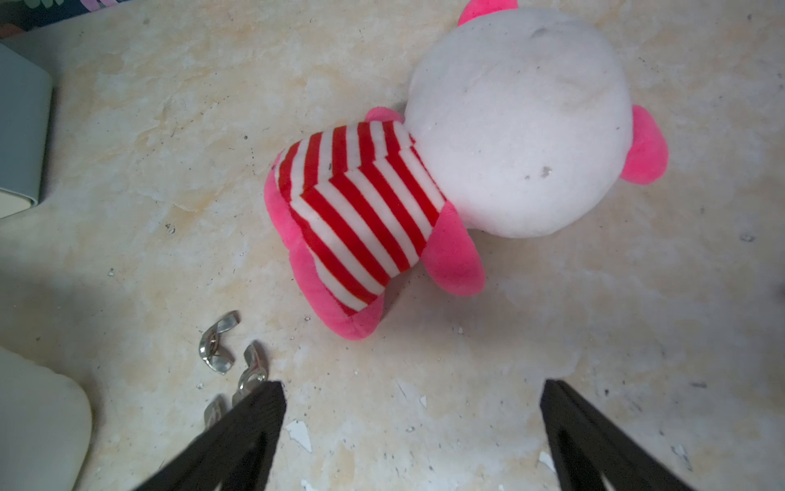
Looking at this photo, what's the depth of the plush toy @ (425,170)? Roughly 12.7 cm
What's the left-right separation from the fingertips to the plush toy @ (425,170)? Right: 1.0 cm
